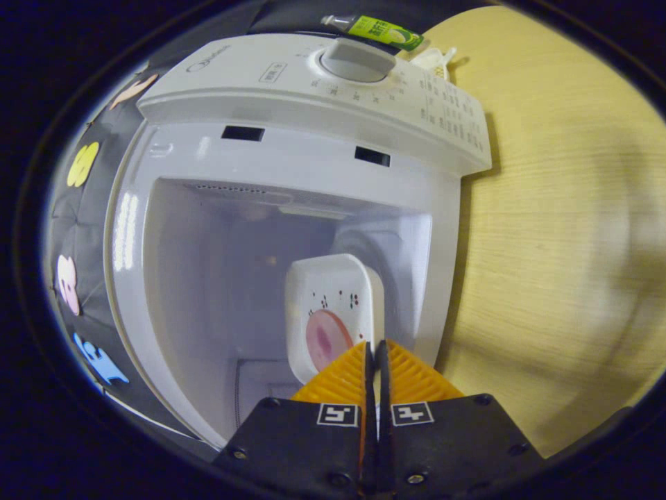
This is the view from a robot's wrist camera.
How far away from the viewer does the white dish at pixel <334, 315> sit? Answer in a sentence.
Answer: The camera sees the white dish at pixel <334, 315> at a depth of 18.5 cm.
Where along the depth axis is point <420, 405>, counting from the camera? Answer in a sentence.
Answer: Point <420, 405> has a depth from the camera of 5.7 cm.
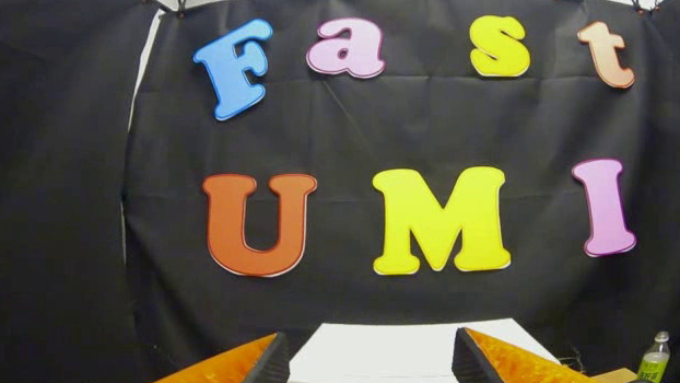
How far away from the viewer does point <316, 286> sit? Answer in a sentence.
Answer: The camera sees point <316, 286> at a depth of 80.2 cm.
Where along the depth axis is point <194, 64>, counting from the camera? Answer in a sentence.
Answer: Point <194, 64> has a depth from the camera of 95.2 cm.
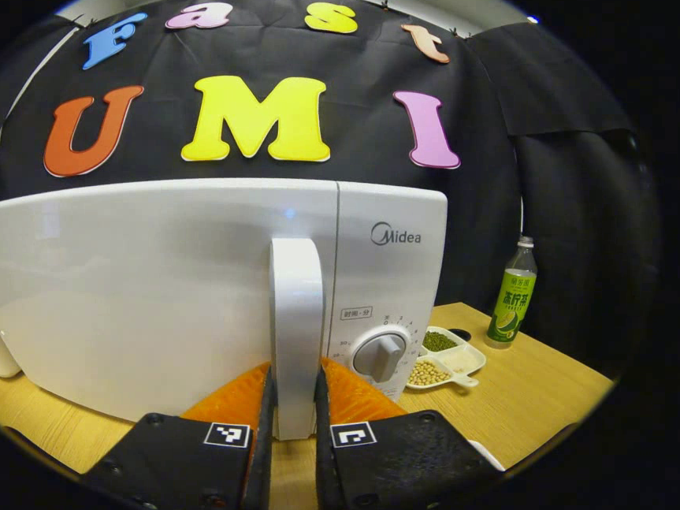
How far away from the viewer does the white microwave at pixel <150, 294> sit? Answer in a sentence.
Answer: The camera sees the white microwave at pixel <150, 294> at a depth of 9.7 cm.
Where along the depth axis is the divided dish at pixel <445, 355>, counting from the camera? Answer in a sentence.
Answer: The divided dish at pixel <445, 355> has a depth from the camera of 31.6 cm.
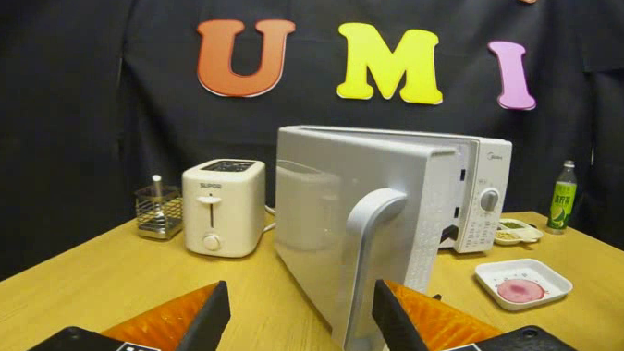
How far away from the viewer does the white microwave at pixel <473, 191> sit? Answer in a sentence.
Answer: The camera sees the white microwave at pixel <473, 191> at a depth of 44.4 cm.
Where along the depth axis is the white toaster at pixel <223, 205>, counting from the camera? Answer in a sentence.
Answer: The white toaster at pixel <223, 205> has a depth from the camera of 43.7 cm.
